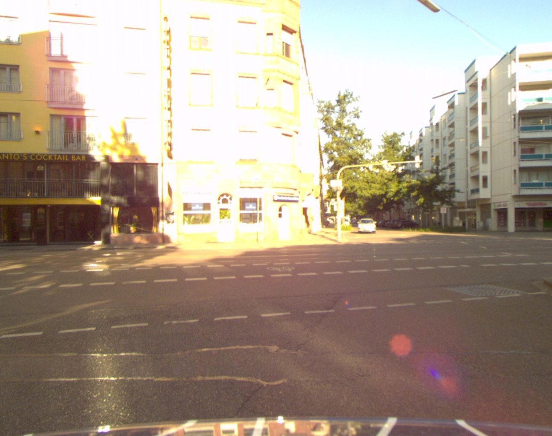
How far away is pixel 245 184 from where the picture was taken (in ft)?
82.2

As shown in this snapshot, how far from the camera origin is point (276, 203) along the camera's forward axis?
2578 cm

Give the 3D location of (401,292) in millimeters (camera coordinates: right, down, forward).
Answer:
(2618, 1558, 8260)

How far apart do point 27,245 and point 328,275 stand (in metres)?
19.3

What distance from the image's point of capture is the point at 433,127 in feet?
221

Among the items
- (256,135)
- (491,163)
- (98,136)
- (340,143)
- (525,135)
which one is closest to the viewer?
(98,136)

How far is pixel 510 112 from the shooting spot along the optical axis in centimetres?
4035

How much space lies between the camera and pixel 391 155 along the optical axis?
71557 mm

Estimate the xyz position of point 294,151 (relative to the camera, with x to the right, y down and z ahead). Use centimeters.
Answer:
(119, -455, 2677)

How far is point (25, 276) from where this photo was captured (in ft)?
35.1

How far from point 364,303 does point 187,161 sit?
18.9 meters

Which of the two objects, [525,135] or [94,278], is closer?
[94,278]

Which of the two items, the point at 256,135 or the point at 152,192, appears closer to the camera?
the point at 152,192

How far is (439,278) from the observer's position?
385 inches

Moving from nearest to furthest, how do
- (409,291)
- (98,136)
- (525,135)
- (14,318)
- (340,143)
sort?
1. (14,318)
2. (409,291)
3. (98,136)
4. (525,135)
5. (340,143)

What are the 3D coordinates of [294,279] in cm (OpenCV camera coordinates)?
(45, 156, 985)

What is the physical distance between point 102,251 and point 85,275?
9.81 m

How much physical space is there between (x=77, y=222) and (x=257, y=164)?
1486cm

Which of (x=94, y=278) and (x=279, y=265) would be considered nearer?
(x=94, y=278)

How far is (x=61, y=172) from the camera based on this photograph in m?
22.5

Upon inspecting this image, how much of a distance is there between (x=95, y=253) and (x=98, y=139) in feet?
25.0

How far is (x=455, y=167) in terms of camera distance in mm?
57077

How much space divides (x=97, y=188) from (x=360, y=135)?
42879 mm
